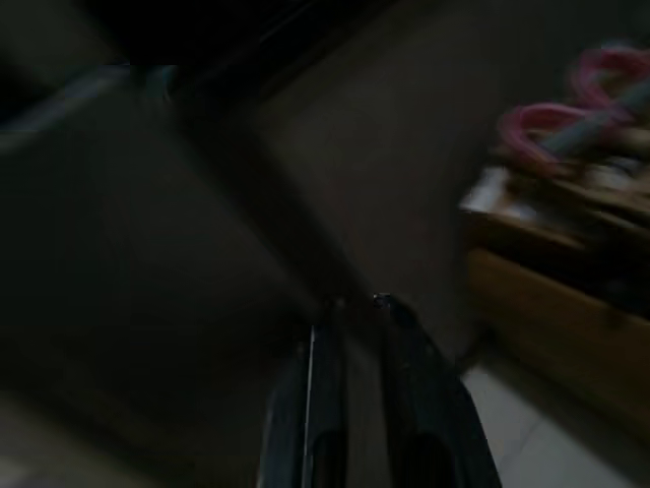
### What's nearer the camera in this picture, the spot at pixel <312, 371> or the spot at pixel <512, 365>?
the spot at pixel <312, 371>

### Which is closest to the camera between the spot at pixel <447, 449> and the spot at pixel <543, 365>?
the spot at pixel <447, 449>

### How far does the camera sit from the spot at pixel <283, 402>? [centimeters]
approximately 7.1 cm

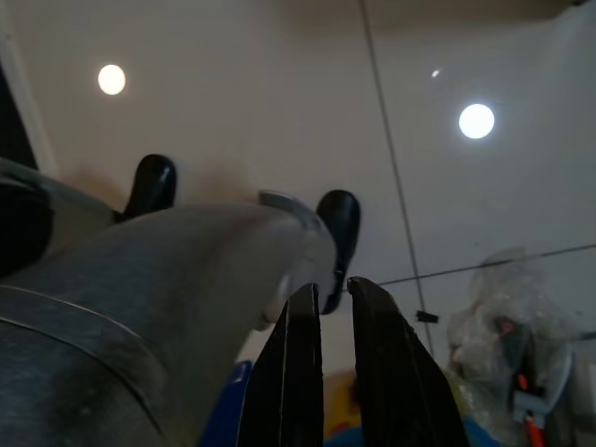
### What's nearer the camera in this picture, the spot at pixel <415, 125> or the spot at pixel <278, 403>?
the spot at pixel <278, 403>

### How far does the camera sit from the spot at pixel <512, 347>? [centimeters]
approximately 56.7 cm

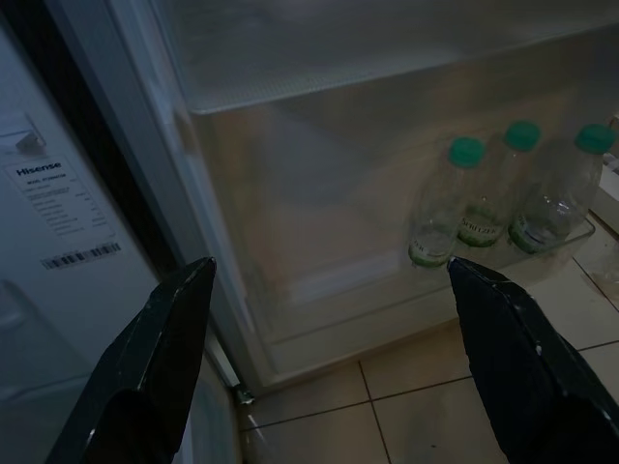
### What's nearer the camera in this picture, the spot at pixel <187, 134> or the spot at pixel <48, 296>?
the spot at pixel <187, 134>

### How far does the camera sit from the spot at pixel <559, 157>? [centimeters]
approximately 42.5 cm

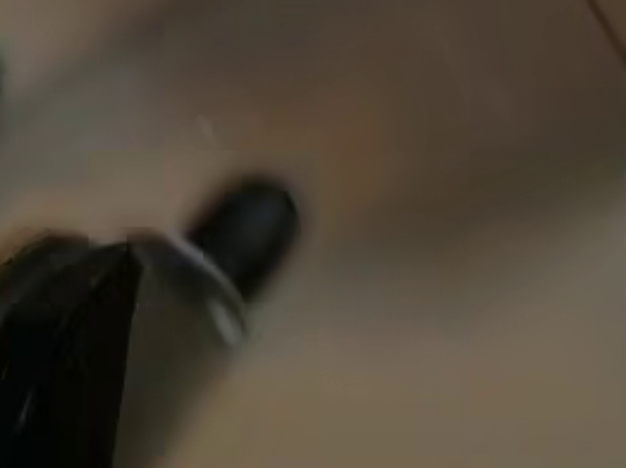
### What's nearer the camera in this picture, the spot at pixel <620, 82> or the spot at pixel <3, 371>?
the spot at pixel <3, 371>

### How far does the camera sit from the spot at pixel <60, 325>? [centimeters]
approximately 9.3 cm

